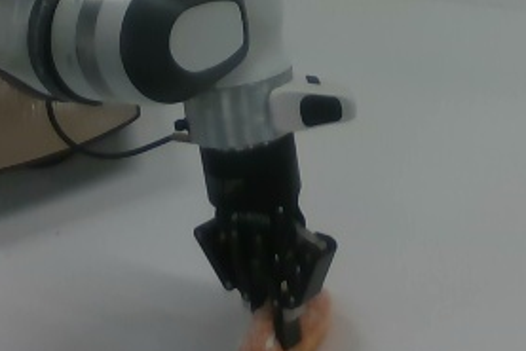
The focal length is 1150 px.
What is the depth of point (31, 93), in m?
0.855
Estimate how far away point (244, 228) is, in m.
0.908
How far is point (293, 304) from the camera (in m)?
0.893
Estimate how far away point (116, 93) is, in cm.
78.5
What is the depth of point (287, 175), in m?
0.877
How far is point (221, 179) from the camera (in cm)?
87.2
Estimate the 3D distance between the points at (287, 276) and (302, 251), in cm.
3.6
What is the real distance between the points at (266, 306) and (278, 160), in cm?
14.0
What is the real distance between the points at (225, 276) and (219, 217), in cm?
5.2
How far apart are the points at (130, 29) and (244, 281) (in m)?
0.273
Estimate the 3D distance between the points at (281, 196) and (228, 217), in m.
0.063
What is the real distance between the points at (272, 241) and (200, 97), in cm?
13.1
